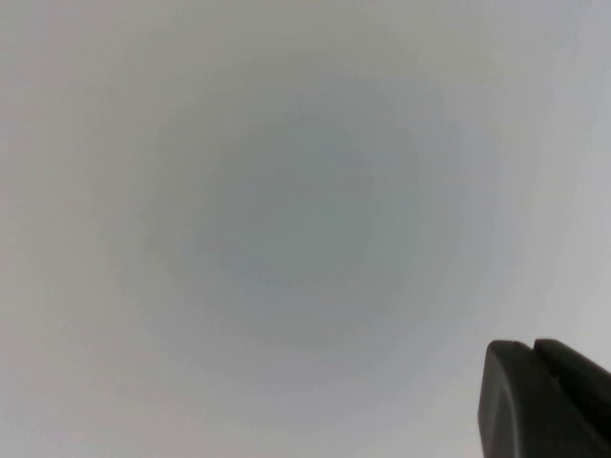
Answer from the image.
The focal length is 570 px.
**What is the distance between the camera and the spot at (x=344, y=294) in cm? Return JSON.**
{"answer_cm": 32.8}

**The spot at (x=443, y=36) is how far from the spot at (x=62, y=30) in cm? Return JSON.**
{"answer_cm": 20.2}

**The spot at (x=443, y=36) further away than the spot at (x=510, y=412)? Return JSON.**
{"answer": true}

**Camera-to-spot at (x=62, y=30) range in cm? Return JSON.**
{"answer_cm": 30.3}

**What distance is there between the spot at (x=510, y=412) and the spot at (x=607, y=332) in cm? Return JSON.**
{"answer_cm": 29.9}

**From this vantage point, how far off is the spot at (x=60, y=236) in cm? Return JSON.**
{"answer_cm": 31.2}

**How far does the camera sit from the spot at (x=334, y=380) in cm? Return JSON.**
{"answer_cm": 33.6}

